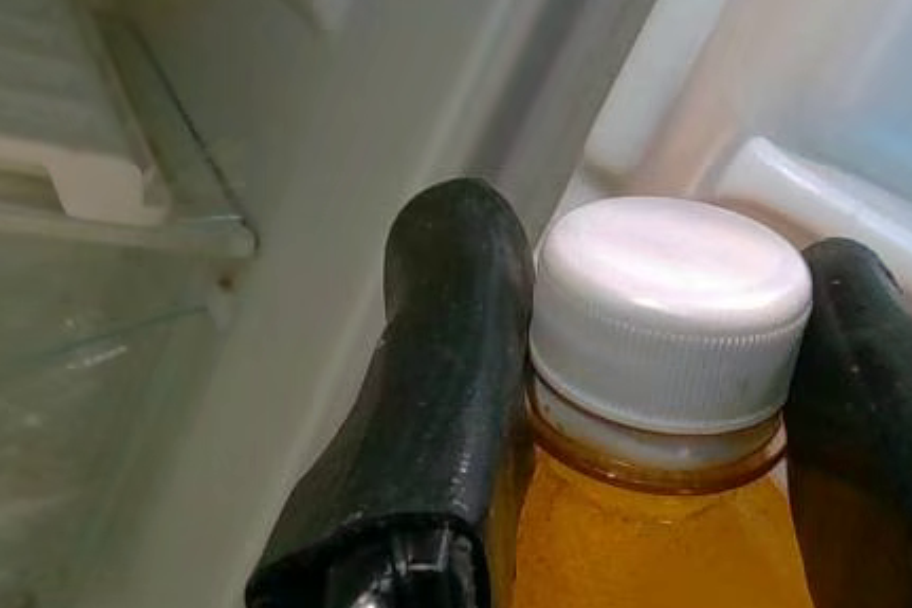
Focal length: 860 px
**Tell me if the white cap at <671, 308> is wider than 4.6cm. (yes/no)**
no

